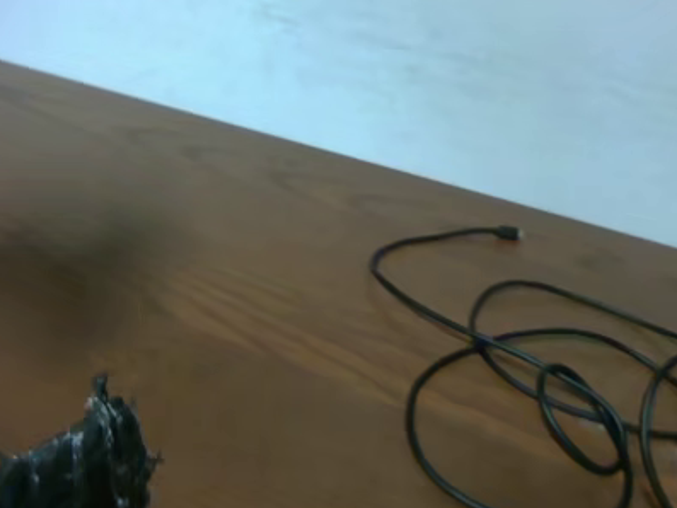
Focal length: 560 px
> Along the optical axis, what's the offset from pixel (486, 421) to pixel (642, 51)?
(a) 36.0 cm (b) 16.5 cm (c) 53.0 cm (d) 24.4 cm
(b)
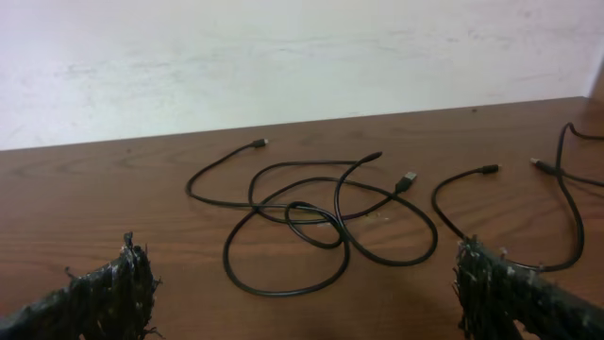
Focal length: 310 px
> Along the optical axis, what's the offset from pixel (557, 152) to pixel (26, 154)?
(a) 4.5 cm (b) 20.5 cm (c) 7.4 cm (d) 12.3 cm
(b)
